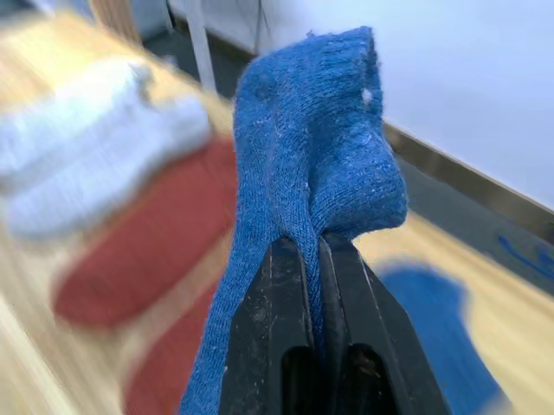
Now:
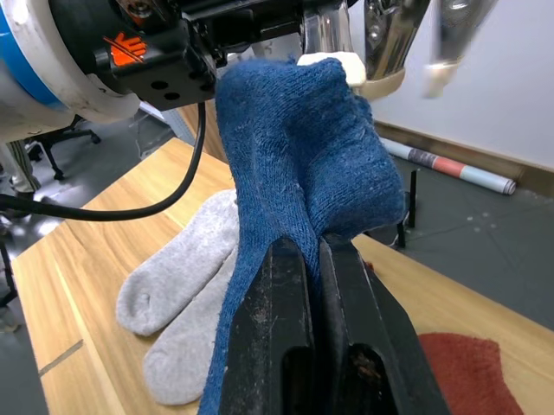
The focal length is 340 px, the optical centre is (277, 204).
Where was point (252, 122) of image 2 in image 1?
moved
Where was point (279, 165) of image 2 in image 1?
moved
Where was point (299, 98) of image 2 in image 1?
moved
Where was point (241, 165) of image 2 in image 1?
on the gripper
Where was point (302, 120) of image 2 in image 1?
moved
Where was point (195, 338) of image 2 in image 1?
[70, 197]
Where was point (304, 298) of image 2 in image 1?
on the gripper
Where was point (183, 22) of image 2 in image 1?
out of view
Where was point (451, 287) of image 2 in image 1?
hidden
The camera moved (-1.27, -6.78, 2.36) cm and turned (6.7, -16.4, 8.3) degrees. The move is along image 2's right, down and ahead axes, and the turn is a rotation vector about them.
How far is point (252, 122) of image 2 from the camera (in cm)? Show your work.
Same point in image 1: it moved, so can't triangulate
Estimated depth ≈ 11.1 cm
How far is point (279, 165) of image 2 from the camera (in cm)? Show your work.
Same point in image 1: it moved, so can't triangulate
Estimated depth ≈ 10.4 cm
